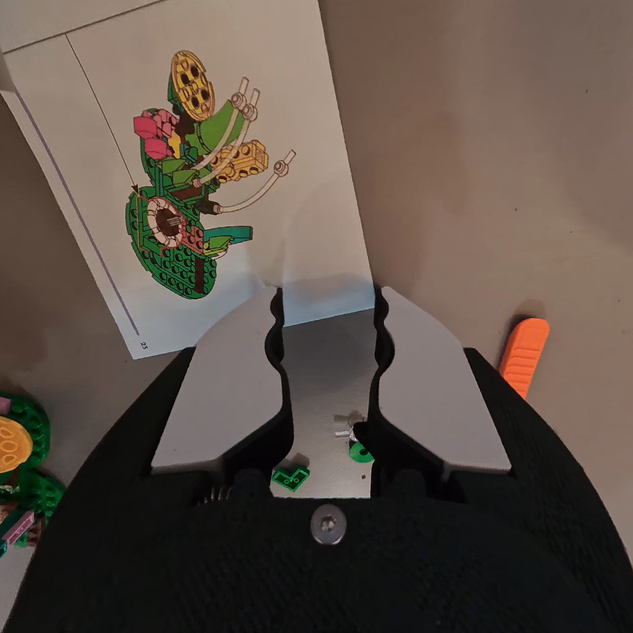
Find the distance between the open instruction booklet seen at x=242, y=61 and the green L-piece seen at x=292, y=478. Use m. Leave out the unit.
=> 0.200
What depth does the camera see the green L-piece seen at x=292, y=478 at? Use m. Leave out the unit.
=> 0.180
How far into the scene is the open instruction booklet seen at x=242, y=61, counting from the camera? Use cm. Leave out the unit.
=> 11.7
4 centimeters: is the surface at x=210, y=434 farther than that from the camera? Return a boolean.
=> True
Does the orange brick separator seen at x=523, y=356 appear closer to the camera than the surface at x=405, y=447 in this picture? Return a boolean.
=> False
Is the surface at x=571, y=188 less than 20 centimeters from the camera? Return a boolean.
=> True
